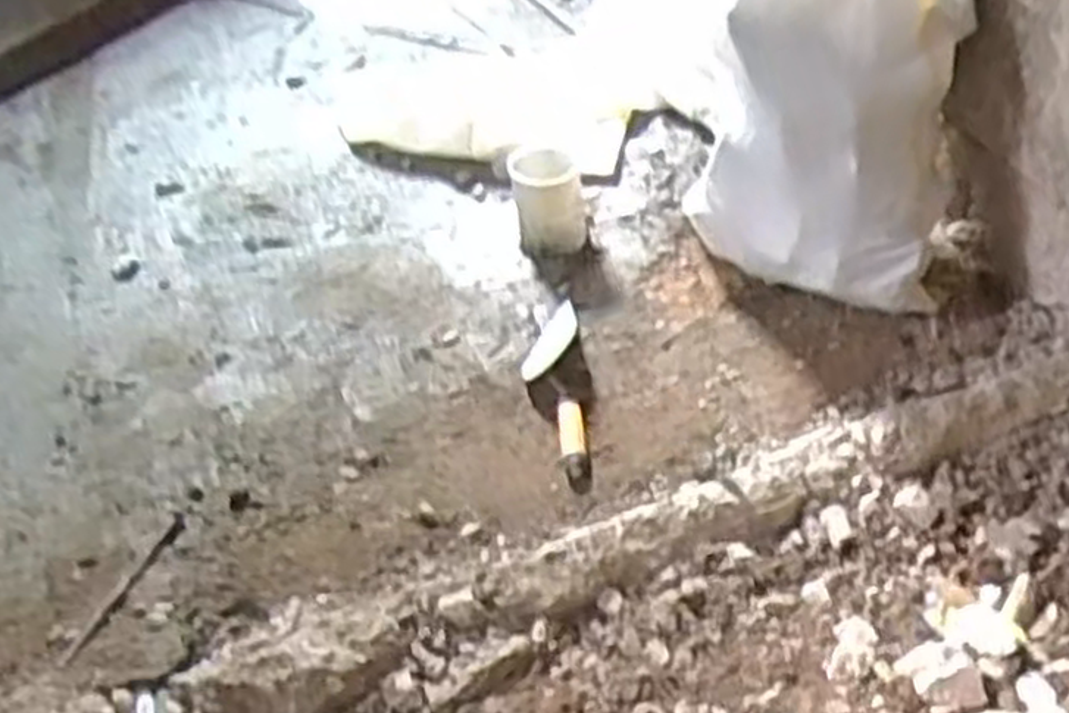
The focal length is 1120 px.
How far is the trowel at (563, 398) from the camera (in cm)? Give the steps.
Edge pixels: (558, 303), (575, 494)
Physical span ≈ 22.2 cm
Apparent span = √((575 - 558)² + (494 - 303)²) = 192 px
Distance from the camera = focal length × physical span / apparent span = 1120 × 22.2 / 192 = 129.5 cm
